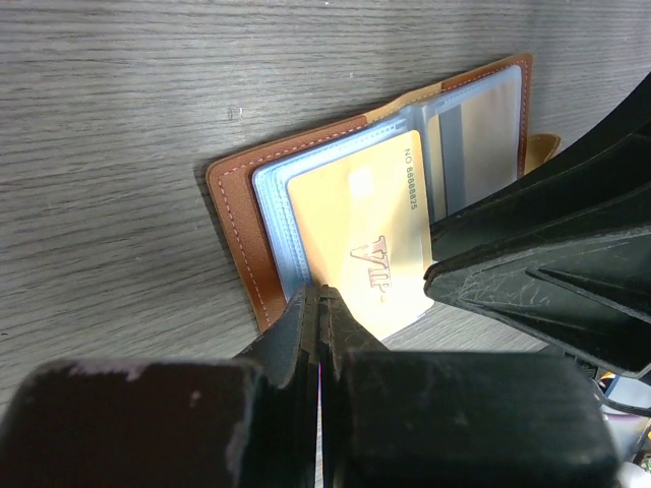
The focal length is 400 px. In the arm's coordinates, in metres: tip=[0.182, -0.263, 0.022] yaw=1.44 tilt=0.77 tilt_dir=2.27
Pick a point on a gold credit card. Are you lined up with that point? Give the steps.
Gold credit card: pixel (356, 244)
Where the gripper would land if lowered straight down: (302, 284)
Offset right in the image ~ 0.017 m
Offset up in the image ~ 0.017 m
Image right, in the arm's axes = (cos(yaw), sin(yaw)) = (cos(1.44), sin(1.44)) = (0.130, 0.991)
Image up, in the arm's axes = (-sin(yaw), cos(yaw)) = (-0.991, 0.130)
Move = offset right * image right + offset up * image up = 0.017 * (0.130, 0.991) + 0.017 * (-0.991, 0.130) = (-0.015, 0.019) m
Goal = tip + move = (0.182, -0.263) + (-0.015, 0.019) = (0.167, -0.244) m
Length of the move = sqrt((-0.015)**2 + 0.019**2) = 0.024 m
Lined up (within 0.02 m)? 0.024 >= 0.02, so no
